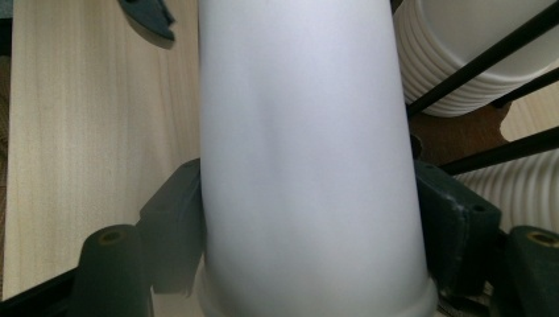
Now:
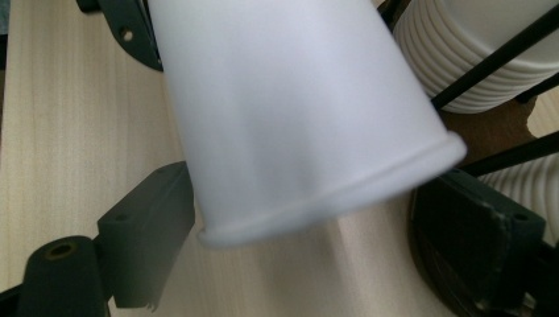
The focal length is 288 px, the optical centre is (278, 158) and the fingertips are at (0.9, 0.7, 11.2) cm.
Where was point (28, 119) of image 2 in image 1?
[33, 111]
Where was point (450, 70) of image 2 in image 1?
[428, 78]
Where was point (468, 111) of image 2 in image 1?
[446, 115]
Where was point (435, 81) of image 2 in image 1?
[415, 86]
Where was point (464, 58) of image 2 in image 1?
[440, 68]
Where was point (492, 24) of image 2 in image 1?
[464, 40]
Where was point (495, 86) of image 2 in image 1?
[468, 94]
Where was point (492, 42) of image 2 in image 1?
[464, 56]
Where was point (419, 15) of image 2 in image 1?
[403, 23]
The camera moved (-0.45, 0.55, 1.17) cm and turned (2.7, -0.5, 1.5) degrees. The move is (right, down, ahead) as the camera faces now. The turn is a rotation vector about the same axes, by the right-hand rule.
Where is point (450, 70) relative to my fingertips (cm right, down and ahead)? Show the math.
Same point in image 1: (428, 78)
Lens distortion: small
With the camera's turn undone = (428, 78) rotated by (-2.7, 0.5, -1.5) degrees = (427, 88)
Parallax in x = 427 - 450 = -23 px
Pixels from centre = 427 - 278 = 149 px
Depth = (focal length * move right - pixels from centre * move ahead) / parallax = (288 * (-0.45) - 149 * 1.17) / (-23) = (-129.6 - 174.33) / (-23) = -303.93 / (-23) = 13.2 cm
Right of the camera = (x - centre x) * depth / focal length = (450 - 278) * 13.2 / 288 = 7.9 cm
Down from the camera = (y - centre y) * depth / focal length = (70 - 158) * 13.2 / 288 = -4.0 cm
From the fingertips = (right, down, depth) - fingertips = (7.9, -4.0, 13.2) - (0.9, 0.7, 11.2) = (7.0, -4.7, 2.0) cm
Between the fingers? no
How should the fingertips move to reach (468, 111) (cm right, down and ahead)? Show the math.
Same point in image 1: (446, 115)
Lens distortion: small
With the camera's turn undone = (446, 115) rotated by (-2.7, 0.5, -1.5) degrees = (447, 124)
Parallax in x = 447 - 468 = -21 px
Pixels from centre = 447 - 278 = 169 px
Depth = (focal length * move right - pixels from centre * move ahead) / parallax = (288 * (-0.45) - 169 * 1.17) / (-21) = (-129.6 - 197.73) / (-21) = -327.33 / (-21) = 15.6 cm
Right of the camera = (x - centre x) * depth / focal length = (468 - 278) * 15.6 / 288 = 10.3 cm
Down from the camera = (y - centre y) * depth / focal length = (111 - 158) * 15.6 / 288 = -2.5 cm
From the fingertips = (right, down, depth) - fingertips = (10.3, -2.5, 15.6) - (0.9, 0.7, 11.2) = (9.4, -3.2, 4.4) cm
Between the fingers? no
